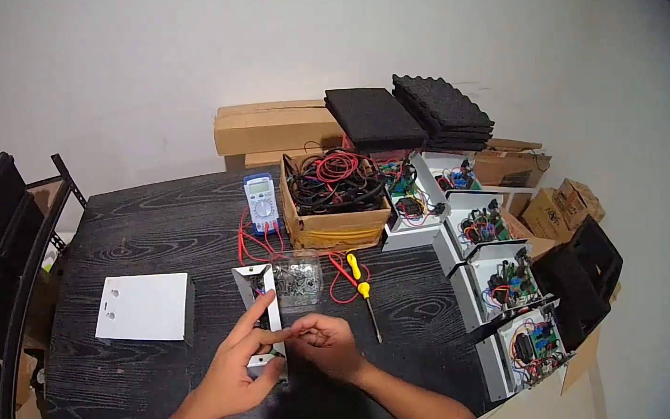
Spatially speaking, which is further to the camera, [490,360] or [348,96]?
[348,96]

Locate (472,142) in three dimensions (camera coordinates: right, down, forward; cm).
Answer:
(39.1, -18.7, 73.2)

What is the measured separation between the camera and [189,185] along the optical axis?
29.60 inches

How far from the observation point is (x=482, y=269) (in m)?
0.573

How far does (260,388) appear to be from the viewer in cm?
27.4

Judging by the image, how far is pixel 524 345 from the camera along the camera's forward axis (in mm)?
462

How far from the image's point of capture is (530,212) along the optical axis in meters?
1.574

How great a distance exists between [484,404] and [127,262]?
883mm

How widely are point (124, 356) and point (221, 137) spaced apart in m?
0.789

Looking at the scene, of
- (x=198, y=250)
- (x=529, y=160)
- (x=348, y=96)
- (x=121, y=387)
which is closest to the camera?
(x=121, y=387)

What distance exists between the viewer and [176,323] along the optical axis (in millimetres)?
433

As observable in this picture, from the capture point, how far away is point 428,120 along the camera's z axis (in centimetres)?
66.8

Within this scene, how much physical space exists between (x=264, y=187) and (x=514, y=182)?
167.3 cm

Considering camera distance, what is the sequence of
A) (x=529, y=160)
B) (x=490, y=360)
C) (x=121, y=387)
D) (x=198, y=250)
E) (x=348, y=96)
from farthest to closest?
1. (x=529, y=160)
2. (x=348, y=96)
3. (x=198, y=250)
4. (x=490, y=360)
5. (x=121, y=387)

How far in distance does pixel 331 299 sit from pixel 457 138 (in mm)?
517

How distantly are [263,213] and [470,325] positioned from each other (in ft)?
1.751

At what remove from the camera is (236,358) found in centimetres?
28.3

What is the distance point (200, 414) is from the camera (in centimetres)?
25.3

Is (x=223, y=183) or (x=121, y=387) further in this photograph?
(x=223, y=183)

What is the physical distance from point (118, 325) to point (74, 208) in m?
1.283

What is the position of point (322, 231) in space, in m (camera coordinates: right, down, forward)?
(-0.025, 0.045, 0.589)

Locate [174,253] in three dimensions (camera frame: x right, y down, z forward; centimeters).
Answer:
(-37.6, 10.4, 60.2)

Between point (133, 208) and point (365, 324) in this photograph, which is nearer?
point (365, 324)
